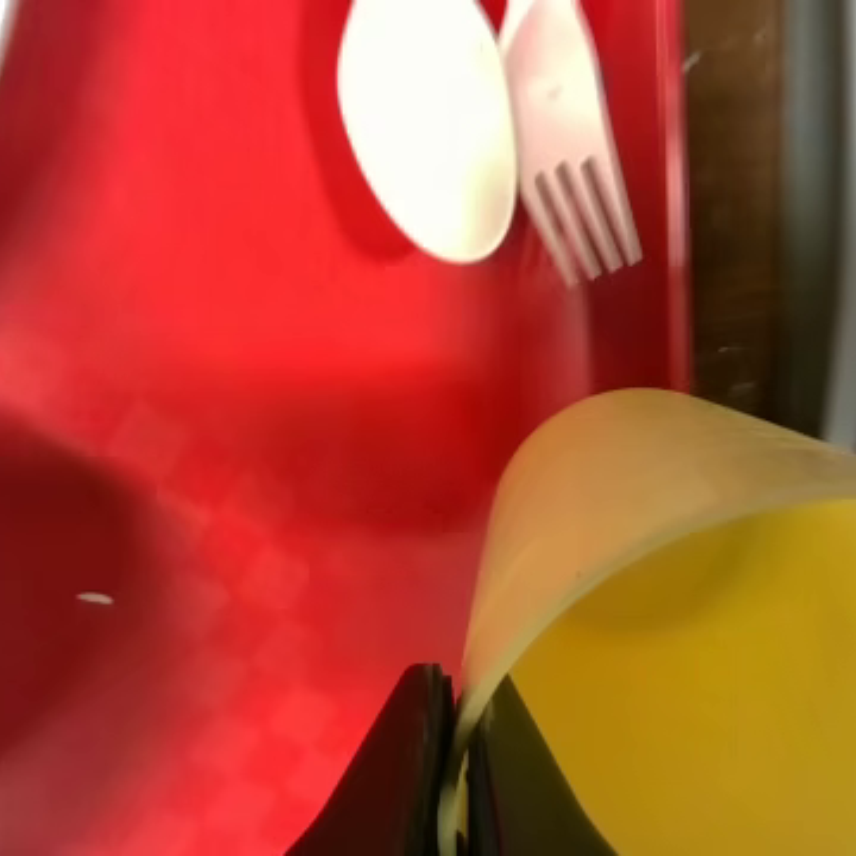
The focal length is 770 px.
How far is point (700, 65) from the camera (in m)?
0.173
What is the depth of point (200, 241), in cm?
13.9
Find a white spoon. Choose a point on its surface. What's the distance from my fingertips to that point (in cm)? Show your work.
Where the fingertips would meet: pixel (454, 702), depth: about 9.5 cm
White spoon: pixel (422, 82), depth: about 13.8 cm
Forward = object depth - fingertip depth = 13.8 - 9.5 = 4.3 cm
Right of the fingertips: about -0.6 cm
Down from the fingertips: about -9.6 cm
Total distance = sqrt(forward^2 + right^2 + down^2) = sqrt(4.3^2 + (-0.6)^2 + (-9.6)^2) = 10.5 cm
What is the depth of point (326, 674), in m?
0.171
